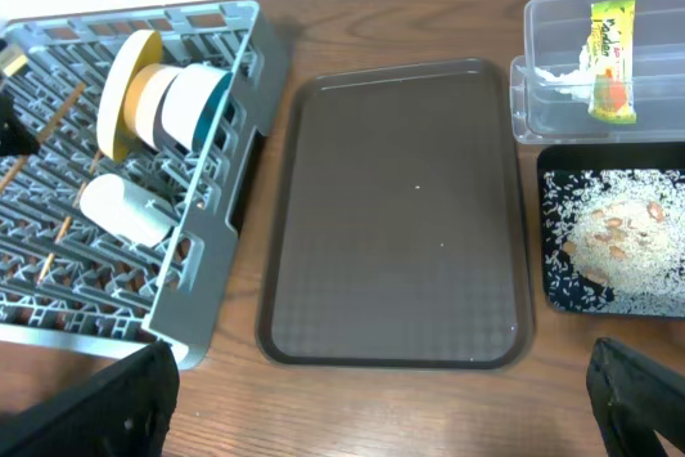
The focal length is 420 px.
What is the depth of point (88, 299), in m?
0.52
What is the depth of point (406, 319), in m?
0.46
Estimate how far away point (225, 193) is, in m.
0.52
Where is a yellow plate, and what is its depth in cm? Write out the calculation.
Location: (139, 53)
Edges: (105, 155), (146, 30)
Span in pixels = √((146 − 105)² + (155 − 30)²) = 132 px
Physical span ≈ 16.6 cm
Depth = focal length × physical span / span in pixels = 420 × 16.6 / 132 = 52.8 cm
